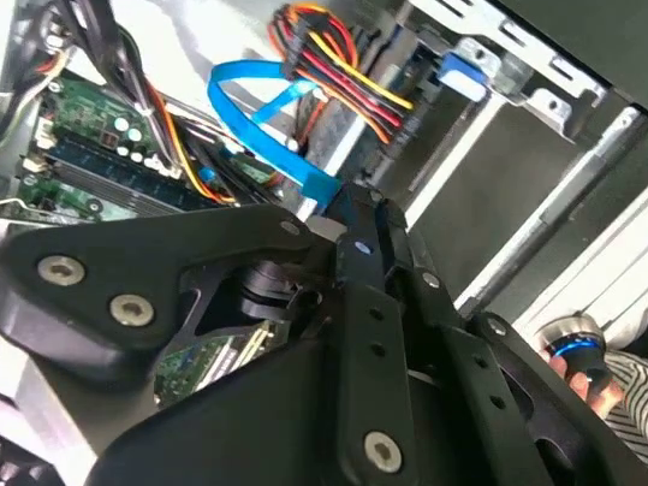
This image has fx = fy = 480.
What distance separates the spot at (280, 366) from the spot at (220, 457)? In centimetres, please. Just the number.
2.0

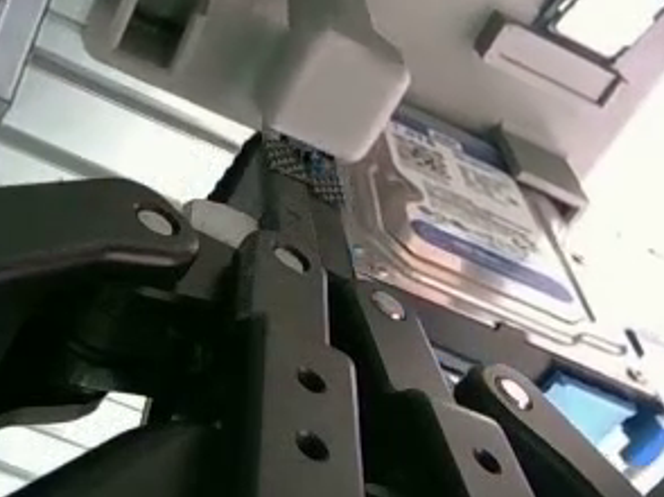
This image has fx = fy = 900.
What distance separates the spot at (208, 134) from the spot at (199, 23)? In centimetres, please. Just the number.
7.5

